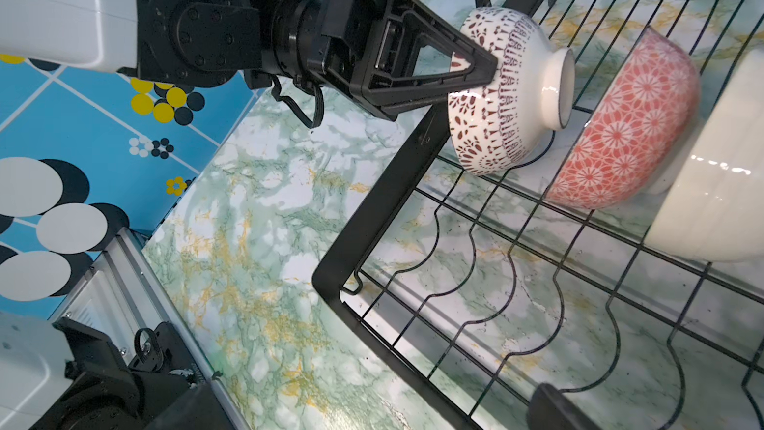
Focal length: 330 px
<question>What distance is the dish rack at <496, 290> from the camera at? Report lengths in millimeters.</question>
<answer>273 mm.</answer>
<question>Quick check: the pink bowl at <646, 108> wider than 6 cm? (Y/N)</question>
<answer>N.</answer>
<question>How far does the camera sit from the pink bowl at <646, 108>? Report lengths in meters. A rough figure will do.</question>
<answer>It's about 0.18 m away.</answer>
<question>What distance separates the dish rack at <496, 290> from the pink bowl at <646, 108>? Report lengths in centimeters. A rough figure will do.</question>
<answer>15 cm</answer>
